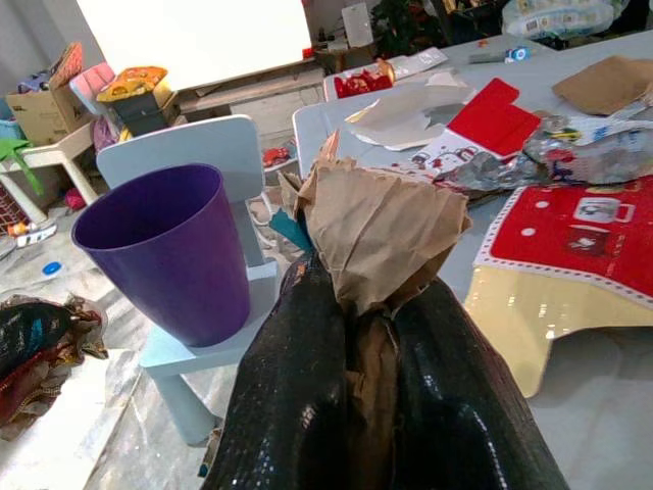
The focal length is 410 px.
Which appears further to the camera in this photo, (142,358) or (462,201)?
(142,358)

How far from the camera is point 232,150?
0.912m

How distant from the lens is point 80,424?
3.710ft

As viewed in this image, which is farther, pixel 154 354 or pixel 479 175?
pixel 154 354

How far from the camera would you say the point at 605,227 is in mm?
203

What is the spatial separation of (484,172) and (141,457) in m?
1.077

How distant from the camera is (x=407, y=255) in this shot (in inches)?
2.49

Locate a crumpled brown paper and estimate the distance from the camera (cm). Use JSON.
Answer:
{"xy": [375, 226], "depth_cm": 6.6}

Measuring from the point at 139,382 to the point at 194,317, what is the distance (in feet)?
1.832

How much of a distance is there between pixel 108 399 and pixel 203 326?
0.590 m

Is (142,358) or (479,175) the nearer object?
(479,175)

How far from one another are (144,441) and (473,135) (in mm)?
1090

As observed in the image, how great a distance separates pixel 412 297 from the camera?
0.215 feet

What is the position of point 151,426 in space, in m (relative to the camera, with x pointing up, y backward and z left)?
(-0.485, -1.071, 0.445)

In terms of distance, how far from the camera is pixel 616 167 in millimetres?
280

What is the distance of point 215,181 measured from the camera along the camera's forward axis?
0.811m

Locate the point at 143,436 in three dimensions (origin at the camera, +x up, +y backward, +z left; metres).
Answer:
(-0.501, -1.052, 0.458)

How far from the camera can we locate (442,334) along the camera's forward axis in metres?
0.060
